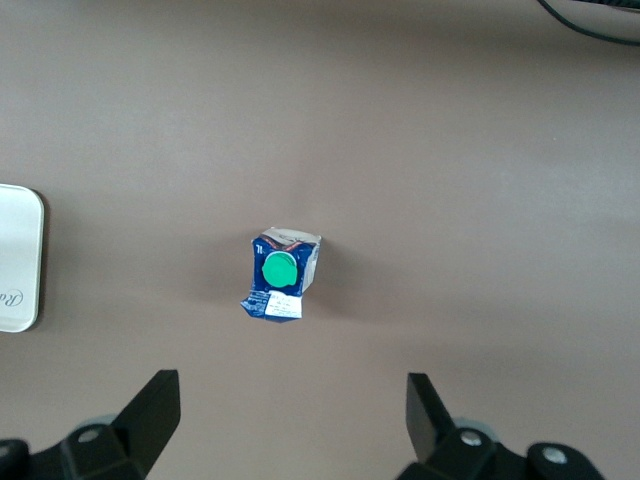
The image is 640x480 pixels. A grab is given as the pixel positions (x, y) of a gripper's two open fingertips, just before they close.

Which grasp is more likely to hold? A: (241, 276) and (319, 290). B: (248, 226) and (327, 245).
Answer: A

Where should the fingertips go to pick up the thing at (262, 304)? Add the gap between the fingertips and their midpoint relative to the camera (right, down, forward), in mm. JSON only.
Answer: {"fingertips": [[245, 273], [314, 284]], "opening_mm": 71, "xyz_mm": [-43, 38, 396]}

